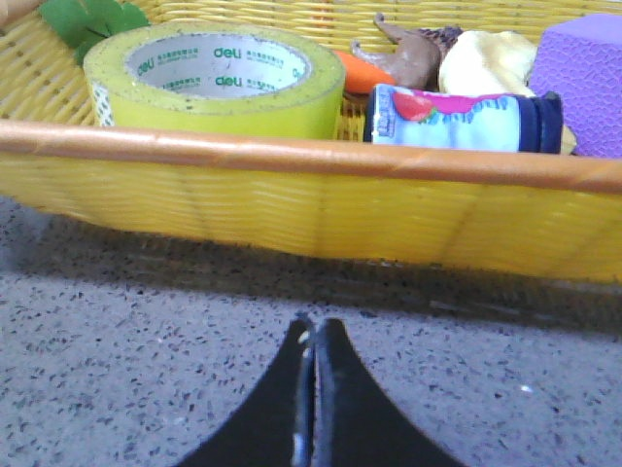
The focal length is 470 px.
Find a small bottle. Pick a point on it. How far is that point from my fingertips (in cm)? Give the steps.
Where the fingertips would meet: at (317, 352), depth: about 11.7 cm
Small bottle: at (466, 119), depth: about 19.9 cm
Ahead = object depth - fingertip depth = 19.9 - 11.7 = 8.2 cm
Right of the fingertips: about 6.3 cm
Down from the fingertips: about -7.5 cm
Straight-line distance = sqrt(ahead^2 + right^2 + down^2) = sqrt(8.2^2 + 6.3^2 + (-7.5)^2) = 12.8 cm
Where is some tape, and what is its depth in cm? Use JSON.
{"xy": [214, 83], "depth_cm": 25.6}
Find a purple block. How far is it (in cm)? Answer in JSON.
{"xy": [583, 78], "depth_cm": 24.5}
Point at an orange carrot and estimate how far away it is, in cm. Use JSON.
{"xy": [365, 71], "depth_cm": 28.4}
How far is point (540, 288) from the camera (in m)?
0.191
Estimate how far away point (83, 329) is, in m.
0.165
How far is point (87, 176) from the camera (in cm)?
14.8
